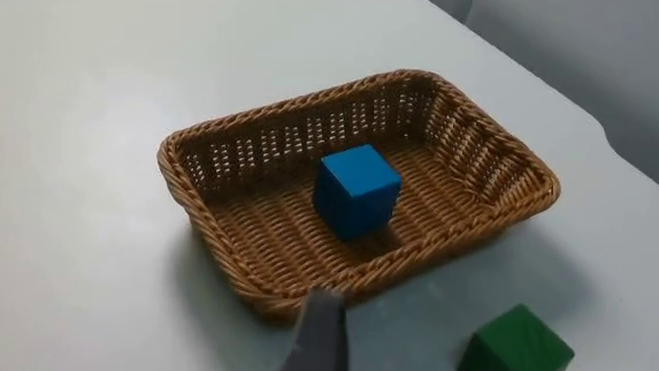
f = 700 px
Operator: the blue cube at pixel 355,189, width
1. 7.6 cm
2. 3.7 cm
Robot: 1
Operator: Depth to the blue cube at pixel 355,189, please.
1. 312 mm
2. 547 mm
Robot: 2
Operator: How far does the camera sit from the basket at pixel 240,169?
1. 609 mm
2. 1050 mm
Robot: 1
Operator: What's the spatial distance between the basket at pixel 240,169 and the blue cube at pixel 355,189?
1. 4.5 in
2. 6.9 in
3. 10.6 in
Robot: 1
